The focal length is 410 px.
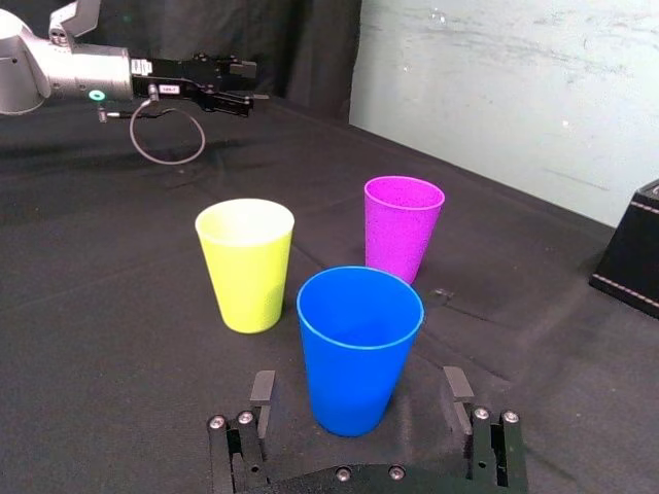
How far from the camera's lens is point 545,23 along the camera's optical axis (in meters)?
0.695

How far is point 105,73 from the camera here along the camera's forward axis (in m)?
0.419

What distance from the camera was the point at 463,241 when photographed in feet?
1.396

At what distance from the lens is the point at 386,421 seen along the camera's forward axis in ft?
0.788

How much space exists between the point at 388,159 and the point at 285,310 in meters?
0.377

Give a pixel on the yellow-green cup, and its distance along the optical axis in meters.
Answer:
[245,263], 0.248 meters

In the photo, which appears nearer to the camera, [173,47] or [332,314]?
[332,314]

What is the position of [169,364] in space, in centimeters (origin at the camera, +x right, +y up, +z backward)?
(-10.8, -7.3, -26.5)

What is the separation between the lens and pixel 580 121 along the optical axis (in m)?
0.696

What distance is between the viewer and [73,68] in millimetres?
406

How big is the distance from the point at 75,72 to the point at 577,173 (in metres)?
0.769

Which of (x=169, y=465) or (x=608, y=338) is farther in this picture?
(x=608, y=338)

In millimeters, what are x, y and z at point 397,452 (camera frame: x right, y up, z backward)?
(36, -111, -224)

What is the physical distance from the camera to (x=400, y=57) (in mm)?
964

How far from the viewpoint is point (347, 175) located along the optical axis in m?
0.558

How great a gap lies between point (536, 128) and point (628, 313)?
52.4cm

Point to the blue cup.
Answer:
(359, 345)

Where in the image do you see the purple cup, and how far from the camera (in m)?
(402, 223), 0.300 m

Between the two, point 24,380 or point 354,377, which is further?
point 24,380

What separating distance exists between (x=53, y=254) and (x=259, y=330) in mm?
217
